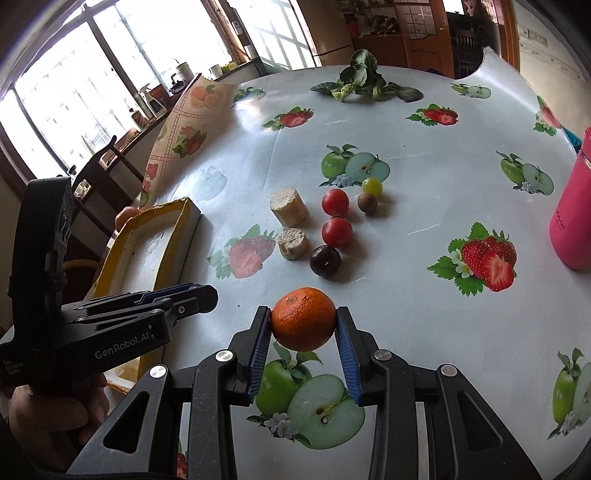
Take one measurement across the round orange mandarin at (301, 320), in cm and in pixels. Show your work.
Real span ~ 3.3 cm
Opposite edges: (273, 335), (334, 305)
Span in the image = sqrt((334 - 273)**2 + (335 - 305)**2) = 68 px
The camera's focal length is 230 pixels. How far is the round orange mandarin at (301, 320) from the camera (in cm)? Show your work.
Distance from the camera = focal length * real span / span in the image = 230 * 3.3 / 68 = 11.2 cm
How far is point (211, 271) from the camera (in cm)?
26.4
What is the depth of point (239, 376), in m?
0.068
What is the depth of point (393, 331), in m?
0.157
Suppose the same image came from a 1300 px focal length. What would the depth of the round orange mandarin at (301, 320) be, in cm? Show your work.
Distance from the camera = focal length * real span / span in the image = 1300 * 3.3 / 68 = 63.1 cm
